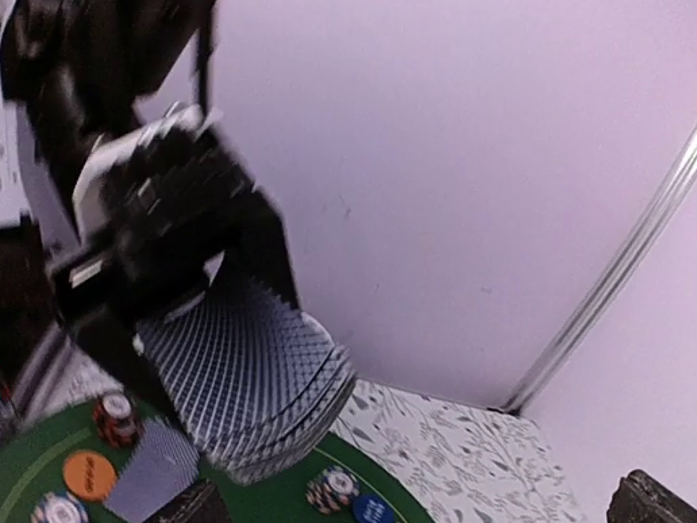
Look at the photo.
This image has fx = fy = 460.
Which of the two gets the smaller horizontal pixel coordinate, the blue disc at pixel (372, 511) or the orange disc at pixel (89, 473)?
the orange disc
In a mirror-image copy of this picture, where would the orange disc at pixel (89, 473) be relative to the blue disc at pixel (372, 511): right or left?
right
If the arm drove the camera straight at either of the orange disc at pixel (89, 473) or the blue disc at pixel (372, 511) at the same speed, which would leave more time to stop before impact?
the blue disc
